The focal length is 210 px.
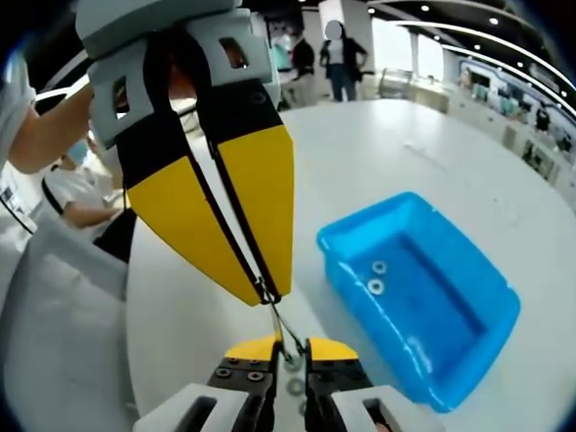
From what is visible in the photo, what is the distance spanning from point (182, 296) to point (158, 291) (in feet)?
0.14

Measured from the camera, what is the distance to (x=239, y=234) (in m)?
0.26

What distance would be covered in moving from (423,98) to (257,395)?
10.059ft

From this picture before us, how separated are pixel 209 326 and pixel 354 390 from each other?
0.539 ft

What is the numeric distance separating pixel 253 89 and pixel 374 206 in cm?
16.1

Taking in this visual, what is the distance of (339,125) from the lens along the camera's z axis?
0.52 m

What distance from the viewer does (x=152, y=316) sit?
0.18 m

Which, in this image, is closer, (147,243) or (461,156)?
(147,243)

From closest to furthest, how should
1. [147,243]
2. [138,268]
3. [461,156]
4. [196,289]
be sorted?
[196,289] → [138,268] → [147,243] → [461,156]

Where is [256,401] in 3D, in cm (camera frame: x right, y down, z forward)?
(-1.1, 5.9, 4.7)

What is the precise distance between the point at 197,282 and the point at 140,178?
19.1 cm

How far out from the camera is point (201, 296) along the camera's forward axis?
0.20 metres

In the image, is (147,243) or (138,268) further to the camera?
(147,243)

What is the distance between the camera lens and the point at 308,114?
2.080 feet

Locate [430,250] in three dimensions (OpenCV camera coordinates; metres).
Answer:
(0.150, 0.033, 0.180)

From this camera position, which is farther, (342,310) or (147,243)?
(147,243)

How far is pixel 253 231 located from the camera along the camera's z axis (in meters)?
0.06

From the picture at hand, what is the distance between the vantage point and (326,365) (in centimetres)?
6.9

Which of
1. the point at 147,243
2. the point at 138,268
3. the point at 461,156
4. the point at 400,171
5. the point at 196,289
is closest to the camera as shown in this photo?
the point at 196,289

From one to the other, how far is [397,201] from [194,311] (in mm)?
238

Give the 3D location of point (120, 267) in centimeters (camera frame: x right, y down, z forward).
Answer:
(-24.8, 6.9, 22.8)

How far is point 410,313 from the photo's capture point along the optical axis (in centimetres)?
15.1

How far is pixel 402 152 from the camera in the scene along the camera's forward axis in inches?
14.99
